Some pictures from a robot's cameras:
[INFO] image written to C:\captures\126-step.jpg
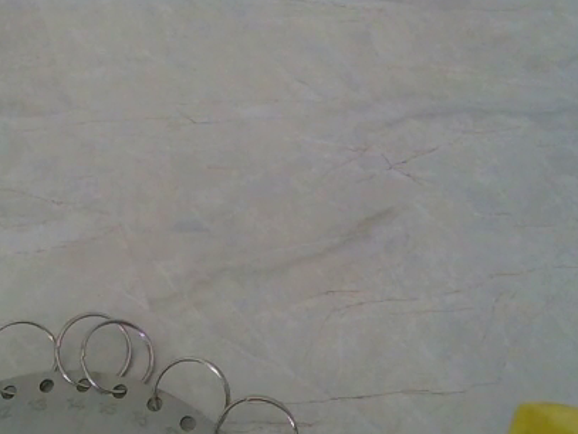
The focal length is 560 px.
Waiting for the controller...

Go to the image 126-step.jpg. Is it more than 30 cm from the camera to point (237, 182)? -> No.
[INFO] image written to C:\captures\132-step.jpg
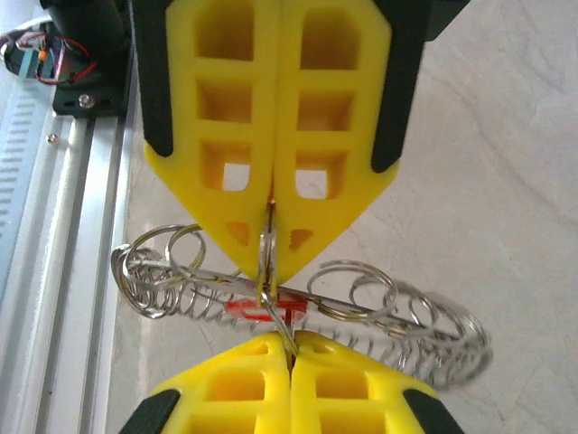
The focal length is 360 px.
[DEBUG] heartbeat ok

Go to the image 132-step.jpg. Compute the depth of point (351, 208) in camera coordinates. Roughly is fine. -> 7 cm.
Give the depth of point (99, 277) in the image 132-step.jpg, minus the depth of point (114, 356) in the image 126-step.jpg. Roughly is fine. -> 12 cm.
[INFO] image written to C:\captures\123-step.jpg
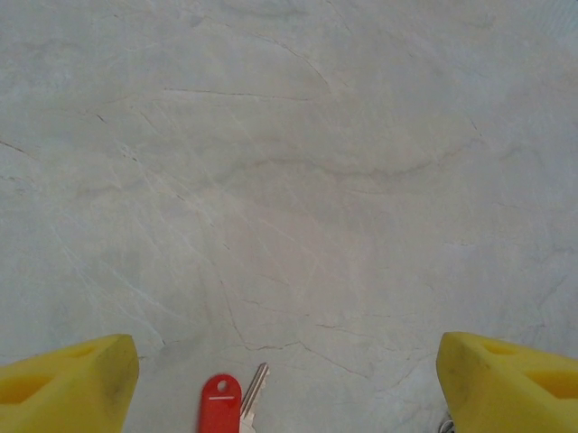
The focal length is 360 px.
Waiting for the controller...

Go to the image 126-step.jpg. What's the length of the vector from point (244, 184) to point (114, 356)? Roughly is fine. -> 8 cm.
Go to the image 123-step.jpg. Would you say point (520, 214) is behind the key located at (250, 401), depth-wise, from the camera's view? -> Yes.
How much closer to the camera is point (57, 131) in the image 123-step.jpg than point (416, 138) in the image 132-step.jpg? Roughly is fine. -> 18 cm.
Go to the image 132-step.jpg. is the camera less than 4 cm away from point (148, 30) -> No.
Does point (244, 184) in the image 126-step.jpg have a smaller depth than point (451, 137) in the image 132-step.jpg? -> Yes.
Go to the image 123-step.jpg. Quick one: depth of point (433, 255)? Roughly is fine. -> 28 cm.
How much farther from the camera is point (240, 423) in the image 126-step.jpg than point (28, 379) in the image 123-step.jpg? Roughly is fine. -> 9 cm.
